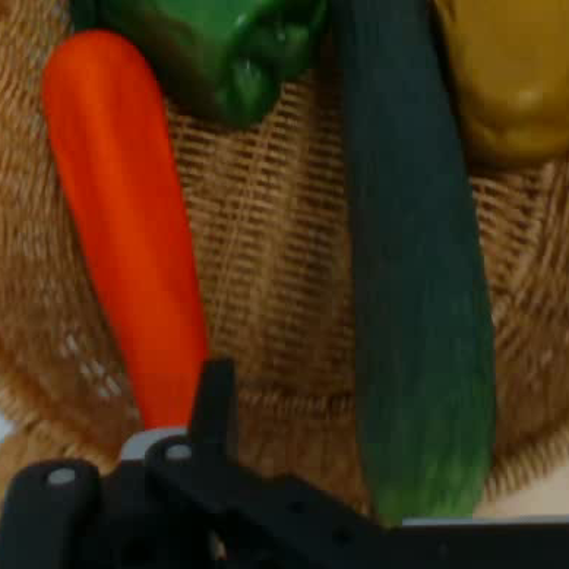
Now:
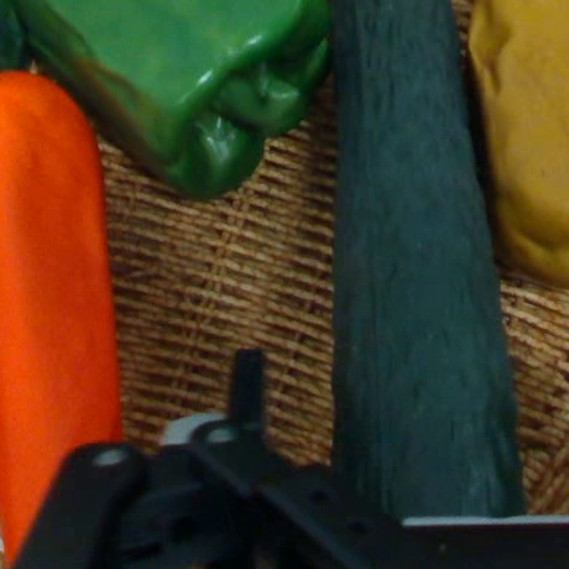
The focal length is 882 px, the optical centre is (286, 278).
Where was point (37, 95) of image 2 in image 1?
[114, 46]
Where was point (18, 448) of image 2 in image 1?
[126, 279]
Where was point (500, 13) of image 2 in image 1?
out of view
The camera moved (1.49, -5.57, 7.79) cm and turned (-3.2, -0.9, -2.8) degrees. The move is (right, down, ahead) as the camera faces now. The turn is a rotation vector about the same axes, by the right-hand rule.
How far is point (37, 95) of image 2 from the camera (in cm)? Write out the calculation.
Match in image 1: (114, 46)
Lens distortion: small
Without the rotation = (114, 46) rotated by (3.2, 0.9, 2.8) degrees = (138, -15)
Parallax in y = -15 - 95 = -110 px
Pixels from centre = -15 - 278 = -293 px
Depth = (focal length * move down - pixels from centre * move ahead) / parallax = (882 * (-5.57) - (-293) * 7.79) / (-110) = (-4912.74 - (-2282.47)) / (-110) = -2630.27 / (-110) = 23.9 cm
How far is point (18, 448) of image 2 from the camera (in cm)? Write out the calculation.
Match in image 1: (126, 279)
Lens distortion: small
Without the rotation = (126, 279) rotated by (3.2, 0.9, 2.8) degrees = (141, 222)
Parallax in y = 222 - 448 = -226 px
Pixels from centre = 222 - 278 = -56 px
Depth = (focal length * move down - pixels from centre * move ahead) / parallax = (882 * (-5.57) - (-56) * 7.79) / (-226) = (-4912.74 - (-436.24)) / (-226) = -4476.5 / (-226) = 19.8 cm
